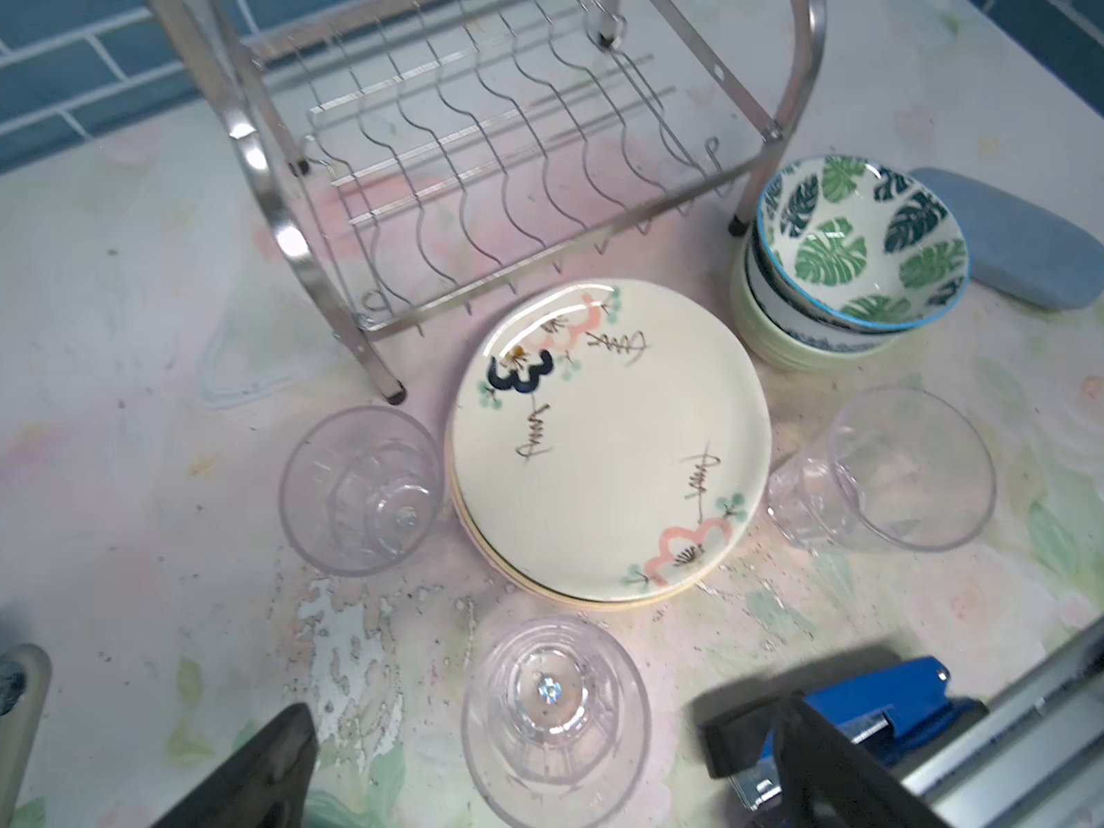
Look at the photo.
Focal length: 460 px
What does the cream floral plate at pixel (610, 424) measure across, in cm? 19.9 cm
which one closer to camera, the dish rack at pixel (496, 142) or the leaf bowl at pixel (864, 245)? the leaf bowl
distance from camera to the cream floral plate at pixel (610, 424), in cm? 31.1 cm
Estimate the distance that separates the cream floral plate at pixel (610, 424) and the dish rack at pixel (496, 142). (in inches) 11.0 in
